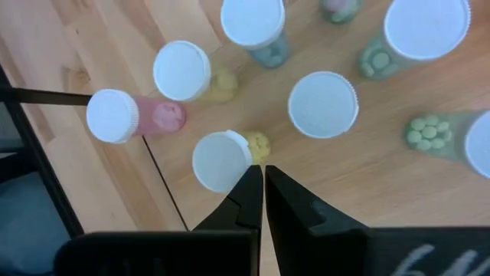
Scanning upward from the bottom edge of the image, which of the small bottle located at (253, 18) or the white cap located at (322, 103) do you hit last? the small bottle
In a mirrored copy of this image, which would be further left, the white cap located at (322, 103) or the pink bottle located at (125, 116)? the white cap
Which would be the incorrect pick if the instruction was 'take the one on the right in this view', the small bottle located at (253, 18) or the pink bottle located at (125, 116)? the pink bottle
